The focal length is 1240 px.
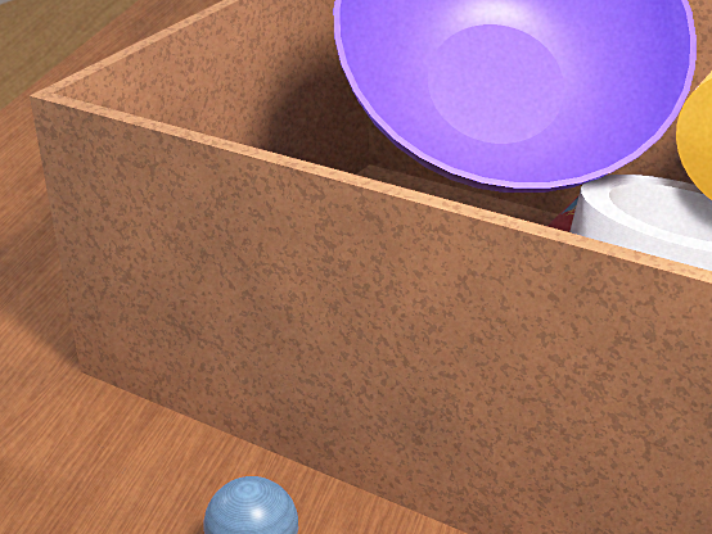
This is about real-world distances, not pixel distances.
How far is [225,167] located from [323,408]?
12.8 centimetres

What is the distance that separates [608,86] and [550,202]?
176 millimetres

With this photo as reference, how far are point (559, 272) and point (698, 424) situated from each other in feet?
0.258

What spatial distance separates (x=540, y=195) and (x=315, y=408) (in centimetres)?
29.4

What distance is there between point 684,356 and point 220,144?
22.3cm

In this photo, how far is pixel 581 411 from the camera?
50.8cm

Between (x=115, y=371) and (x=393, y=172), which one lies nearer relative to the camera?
(x=115, y=371)

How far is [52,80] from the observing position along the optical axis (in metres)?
1.064

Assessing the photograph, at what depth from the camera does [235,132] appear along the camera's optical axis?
751 millimetres

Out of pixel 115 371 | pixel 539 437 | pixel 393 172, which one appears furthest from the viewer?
pixel 393 172

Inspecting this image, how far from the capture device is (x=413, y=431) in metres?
0.570

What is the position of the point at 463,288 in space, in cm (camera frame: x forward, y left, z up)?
(51.2, -4.4, -0.9)

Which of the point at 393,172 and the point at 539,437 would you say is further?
the point at 393,172

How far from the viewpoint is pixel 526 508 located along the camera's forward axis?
21.74 inches

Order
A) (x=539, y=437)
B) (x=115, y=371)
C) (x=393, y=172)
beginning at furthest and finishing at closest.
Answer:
1. (x=393, y=172)
2. (x=115, y=371)
3. (x=539, y=437)

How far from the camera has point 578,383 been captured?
50.1cm

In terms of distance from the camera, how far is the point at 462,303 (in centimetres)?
51.6

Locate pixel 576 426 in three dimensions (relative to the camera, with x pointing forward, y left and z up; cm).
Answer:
(51.3, -9.1, -6.6)

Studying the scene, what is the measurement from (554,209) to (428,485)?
301 mm

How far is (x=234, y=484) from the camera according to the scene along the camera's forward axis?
0.554 metres

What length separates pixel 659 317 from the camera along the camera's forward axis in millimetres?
465

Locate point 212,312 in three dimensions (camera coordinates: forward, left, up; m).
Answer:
(0.610, 0.071, -0.022)
